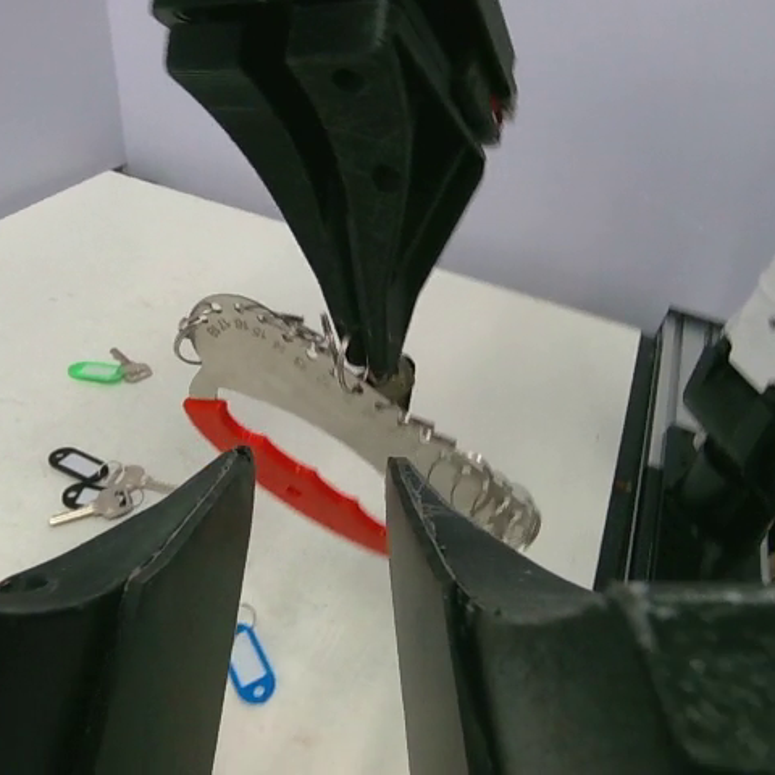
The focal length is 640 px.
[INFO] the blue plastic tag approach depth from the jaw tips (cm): 1.9
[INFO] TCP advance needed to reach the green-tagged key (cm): 26.9
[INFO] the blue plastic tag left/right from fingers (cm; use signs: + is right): -4.2
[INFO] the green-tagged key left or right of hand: left
